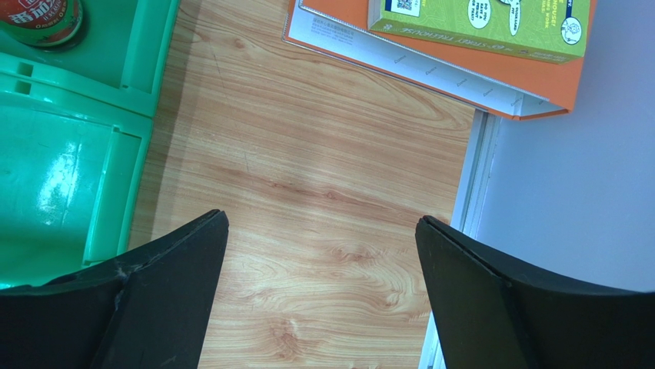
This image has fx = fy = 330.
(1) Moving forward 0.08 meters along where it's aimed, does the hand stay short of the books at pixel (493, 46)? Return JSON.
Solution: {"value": true}
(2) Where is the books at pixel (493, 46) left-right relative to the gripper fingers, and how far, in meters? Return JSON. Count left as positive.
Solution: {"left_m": -0.143}
